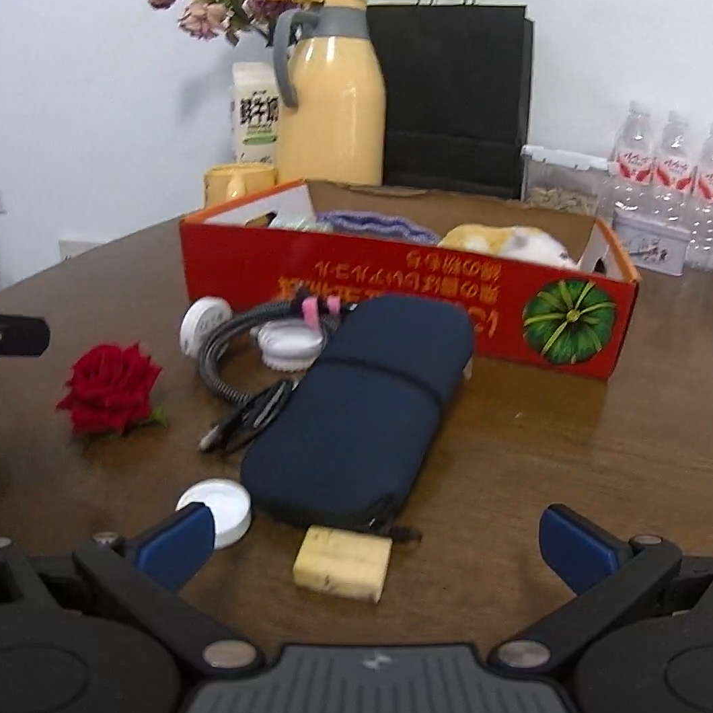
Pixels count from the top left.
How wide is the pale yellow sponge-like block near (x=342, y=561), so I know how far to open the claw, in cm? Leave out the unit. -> 3.2
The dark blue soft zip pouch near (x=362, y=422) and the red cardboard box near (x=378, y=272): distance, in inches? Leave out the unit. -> 5.8
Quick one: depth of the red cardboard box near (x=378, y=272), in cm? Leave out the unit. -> 32.0
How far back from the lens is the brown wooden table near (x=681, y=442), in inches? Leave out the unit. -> 10.1
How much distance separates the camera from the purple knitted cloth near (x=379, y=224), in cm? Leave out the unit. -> 39.0
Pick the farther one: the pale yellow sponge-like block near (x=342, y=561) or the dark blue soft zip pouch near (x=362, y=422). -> dark blue soft zip pouch
